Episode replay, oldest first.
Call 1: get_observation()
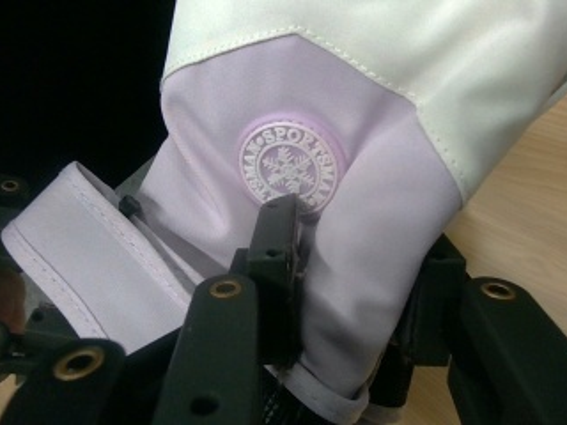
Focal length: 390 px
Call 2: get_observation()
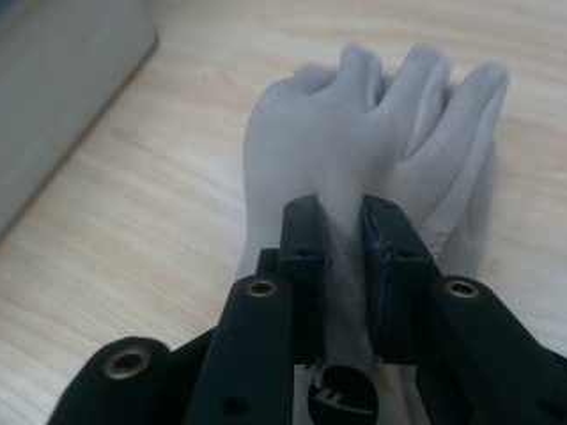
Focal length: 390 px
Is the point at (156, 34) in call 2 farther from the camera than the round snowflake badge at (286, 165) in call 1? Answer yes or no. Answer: yes
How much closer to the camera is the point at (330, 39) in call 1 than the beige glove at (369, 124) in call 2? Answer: 1.2 inches
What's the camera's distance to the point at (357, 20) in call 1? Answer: ~2.9 inches
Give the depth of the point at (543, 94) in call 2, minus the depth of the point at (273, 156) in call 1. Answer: 3.9 inches
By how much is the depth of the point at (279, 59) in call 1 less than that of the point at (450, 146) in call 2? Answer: 1.8 inches
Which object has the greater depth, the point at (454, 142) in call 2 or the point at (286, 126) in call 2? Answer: the point at (454, 142) in call 2
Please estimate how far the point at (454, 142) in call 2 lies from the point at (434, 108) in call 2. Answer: ~0.5 inches
